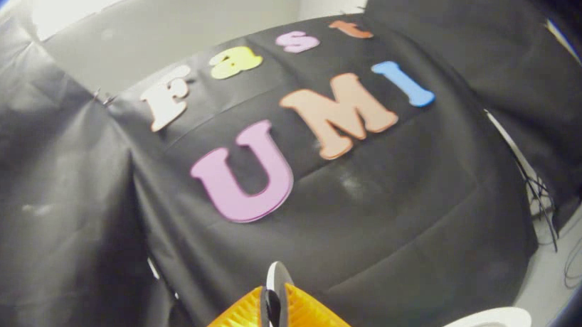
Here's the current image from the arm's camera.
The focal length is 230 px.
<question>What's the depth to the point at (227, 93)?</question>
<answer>Approx. 34.9 inches.</answer>
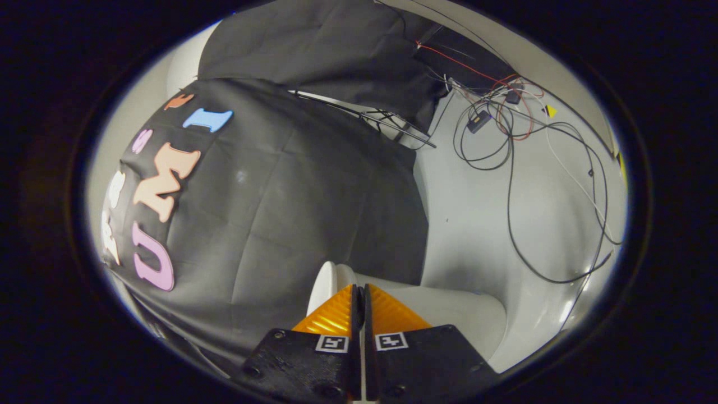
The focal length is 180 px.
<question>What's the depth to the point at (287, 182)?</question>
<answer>Approx. 19.4 inches.</answer>
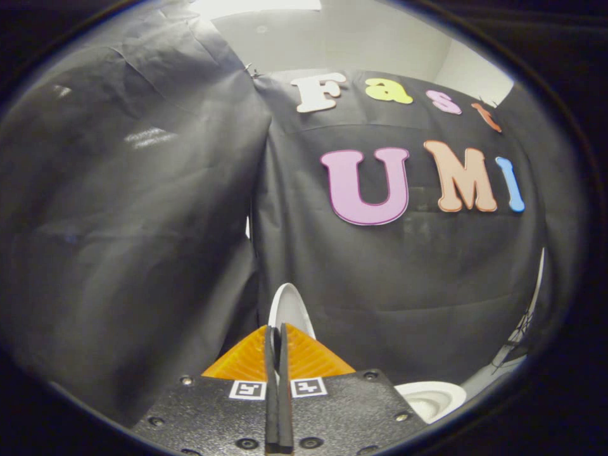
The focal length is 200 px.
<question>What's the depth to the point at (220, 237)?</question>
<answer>Approx. 17.6 inches.</answer>
